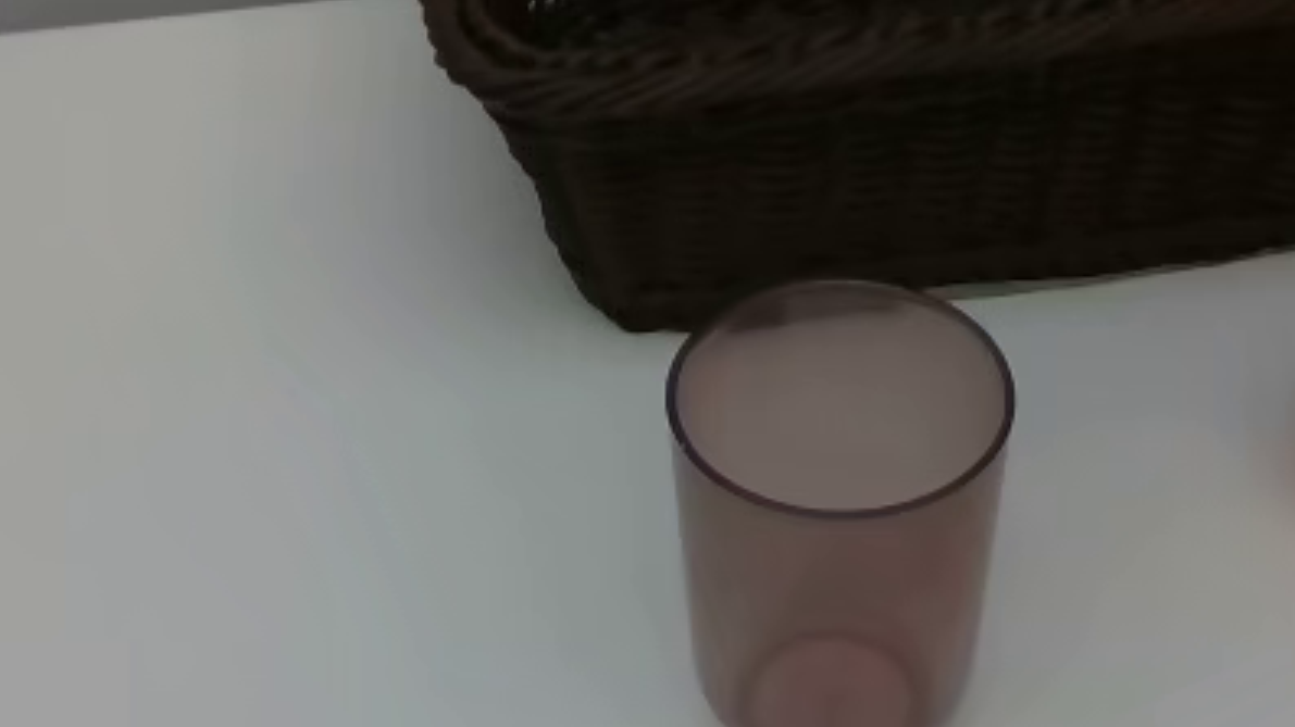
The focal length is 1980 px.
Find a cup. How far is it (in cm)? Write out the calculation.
Position in the image: (839, 526)
Edge pixels: (680, 529), (993, 529)
Size in the image = 993 - 680 = 313 px
Actual size ≈ 6.4 cm
Distance from the camera = focal length * actual size / size in the image = 1980 * 6.4 / 313 = 40.5 cm
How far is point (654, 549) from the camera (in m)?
0.504
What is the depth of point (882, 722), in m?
0.436
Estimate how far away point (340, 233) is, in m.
0.590
